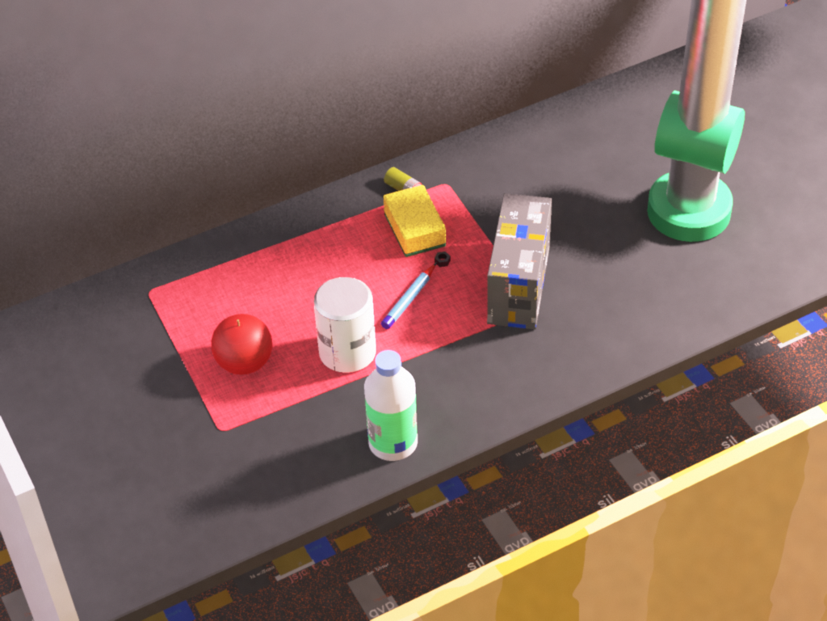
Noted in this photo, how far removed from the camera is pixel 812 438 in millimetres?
1812

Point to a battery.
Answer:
(400, 179)

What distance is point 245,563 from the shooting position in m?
1.97

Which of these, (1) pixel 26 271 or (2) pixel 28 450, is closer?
(2) pixel 28 450

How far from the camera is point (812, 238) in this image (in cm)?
229.0

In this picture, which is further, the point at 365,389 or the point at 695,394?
the point at 695,394

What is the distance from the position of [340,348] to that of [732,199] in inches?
23.75

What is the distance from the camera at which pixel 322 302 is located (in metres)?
2.08

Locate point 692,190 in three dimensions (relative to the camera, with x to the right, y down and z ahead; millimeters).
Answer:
(379, -163, 2248)

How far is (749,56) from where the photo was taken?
2.55m

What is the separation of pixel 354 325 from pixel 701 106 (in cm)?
53.1

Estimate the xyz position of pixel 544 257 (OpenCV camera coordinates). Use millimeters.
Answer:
(175, -71, 2210)

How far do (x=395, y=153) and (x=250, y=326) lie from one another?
0.72m

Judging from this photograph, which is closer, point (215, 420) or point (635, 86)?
point (215, 420)

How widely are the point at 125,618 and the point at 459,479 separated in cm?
132.1

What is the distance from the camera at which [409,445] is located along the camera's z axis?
2.05 meters

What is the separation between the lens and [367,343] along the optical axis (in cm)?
212.3

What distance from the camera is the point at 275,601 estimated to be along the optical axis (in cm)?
300.5

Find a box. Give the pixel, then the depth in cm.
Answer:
(518,261), 214.1 cm
